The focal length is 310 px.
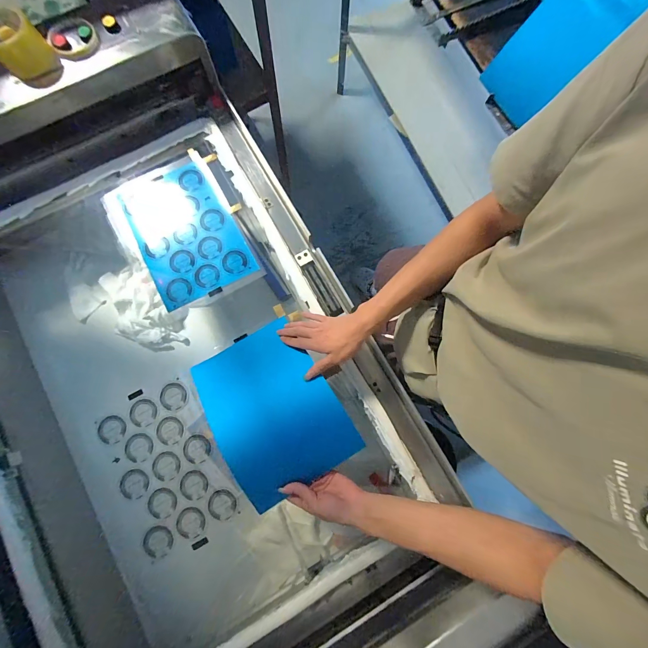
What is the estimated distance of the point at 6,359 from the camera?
80.7 centimetres

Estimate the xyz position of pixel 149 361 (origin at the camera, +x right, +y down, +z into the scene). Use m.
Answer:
(-0.448, 0.097, 0.788)

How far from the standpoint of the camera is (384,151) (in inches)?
65.29

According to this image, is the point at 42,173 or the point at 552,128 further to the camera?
the point at 42,173

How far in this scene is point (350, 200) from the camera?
161.0 centimetres

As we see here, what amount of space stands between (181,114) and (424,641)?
1.120 m

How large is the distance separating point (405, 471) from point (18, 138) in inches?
40.43

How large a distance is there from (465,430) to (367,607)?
1.498 ft

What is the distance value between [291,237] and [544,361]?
540mm

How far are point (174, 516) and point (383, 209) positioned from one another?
1529 millimetres

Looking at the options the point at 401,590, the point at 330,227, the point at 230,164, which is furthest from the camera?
the point at 330,227

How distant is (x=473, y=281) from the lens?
393mm

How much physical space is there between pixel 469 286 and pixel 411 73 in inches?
66.71

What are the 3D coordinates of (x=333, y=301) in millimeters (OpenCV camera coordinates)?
(21, -47, 655)

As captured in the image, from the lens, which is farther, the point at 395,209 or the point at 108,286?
the point at 395,209

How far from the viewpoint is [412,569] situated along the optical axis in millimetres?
569

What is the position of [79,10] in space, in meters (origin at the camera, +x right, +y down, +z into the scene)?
(-0.475, -0.609, 0.599)

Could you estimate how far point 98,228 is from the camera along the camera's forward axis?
2.859ft

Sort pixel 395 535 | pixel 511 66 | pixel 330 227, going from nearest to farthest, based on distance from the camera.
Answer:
1. pixel 395 535
2. pixel 511 66
3. pixel 330 227

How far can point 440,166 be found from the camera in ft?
5.436

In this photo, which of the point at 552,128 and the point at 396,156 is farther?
the point at 396,156

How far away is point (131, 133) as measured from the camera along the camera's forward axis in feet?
2.427

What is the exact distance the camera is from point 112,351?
0.799m
